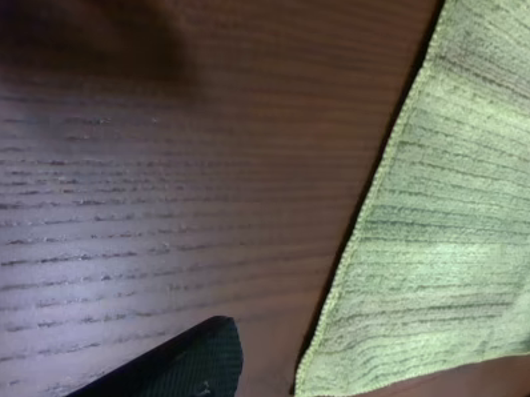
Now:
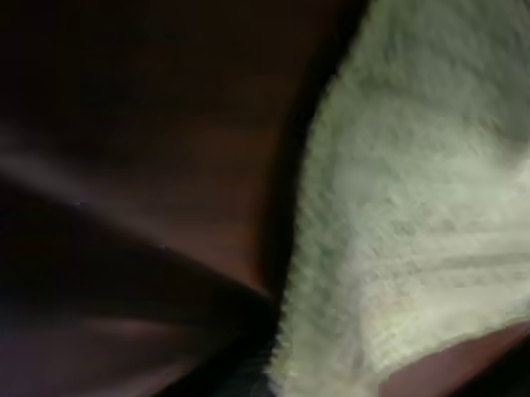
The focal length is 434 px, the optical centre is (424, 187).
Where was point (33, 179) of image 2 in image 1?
[268, 281]
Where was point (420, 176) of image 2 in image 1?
[394, 265]
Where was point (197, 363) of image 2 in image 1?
on the gripper
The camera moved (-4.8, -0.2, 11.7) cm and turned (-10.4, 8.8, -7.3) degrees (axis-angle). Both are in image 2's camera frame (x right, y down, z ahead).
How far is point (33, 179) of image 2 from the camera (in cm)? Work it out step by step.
Same point in image 1: (268, 281)
Lens distortion: too large to triangulate
Depth ≈ 4.6 cm
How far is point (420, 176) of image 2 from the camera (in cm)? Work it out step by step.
Same point in image 1: (394, 265)
Lens distortion: small
Corrected for the turn = (394, 265) rotated by (10.4, -8.8, 7.3) degrees = (322, 178)
Shift in x = 322 − 420 = -98 px
Pixels from centre = 322 − 424 = -102 px
Depth = (focal length × move right − pixels from centre × move ahead) ÷ shift = (434 × (-4.8) − (-102) × 11.7) ÷ (-98) = (-2083.2 − (-1193.4)) ÷ (-98) = -889.8 ÷ (-98) = 9.1 cm
